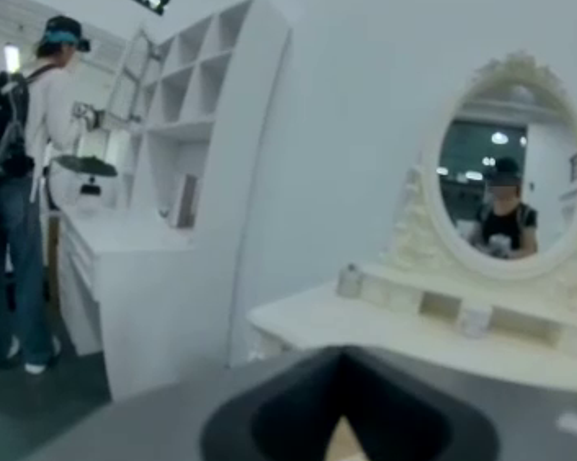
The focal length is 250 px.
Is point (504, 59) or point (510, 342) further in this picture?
point (504, 59)

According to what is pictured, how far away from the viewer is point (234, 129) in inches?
38.09

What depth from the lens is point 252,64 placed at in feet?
3.089

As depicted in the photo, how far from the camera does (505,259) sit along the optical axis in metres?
0.521

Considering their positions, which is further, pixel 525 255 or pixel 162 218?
pixel 162 218

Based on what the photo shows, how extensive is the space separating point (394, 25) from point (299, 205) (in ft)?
2.695

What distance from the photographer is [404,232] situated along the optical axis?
67.9 centimetres

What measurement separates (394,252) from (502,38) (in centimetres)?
83.4

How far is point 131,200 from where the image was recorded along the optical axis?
1325 millimetres

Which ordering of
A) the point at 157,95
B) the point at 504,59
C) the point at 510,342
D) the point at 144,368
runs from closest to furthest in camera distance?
the point at 510,342, the point at 504,59, the point at 144,368, the point at 157,95

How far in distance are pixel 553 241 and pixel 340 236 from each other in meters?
0.675

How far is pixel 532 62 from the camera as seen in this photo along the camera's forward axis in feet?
1.365

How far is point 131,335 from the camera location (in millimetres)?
774

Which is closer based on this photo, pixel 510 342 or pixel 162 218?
pixel 510 342

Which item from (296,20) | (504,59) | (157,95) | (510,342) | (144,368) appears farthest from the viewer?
(157,95)

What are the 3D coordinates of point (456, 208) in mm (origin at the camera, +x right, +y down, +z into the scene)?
(492, -65, 617)

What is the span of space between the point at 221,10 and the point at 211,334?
1529mm

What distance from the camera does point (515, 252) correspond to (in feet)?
1.675

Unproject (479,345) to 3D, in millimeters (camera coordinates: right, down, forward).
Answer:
(401, 259, 406)

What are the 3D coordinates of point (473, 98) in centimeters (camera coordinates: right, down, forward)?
(54.9, -41.1, 56.3)

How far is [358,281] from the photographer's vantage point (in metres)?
0.654

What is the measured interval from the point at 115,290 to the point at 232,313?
553mm

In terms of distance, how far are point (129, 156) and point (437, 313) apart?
1.769 metres
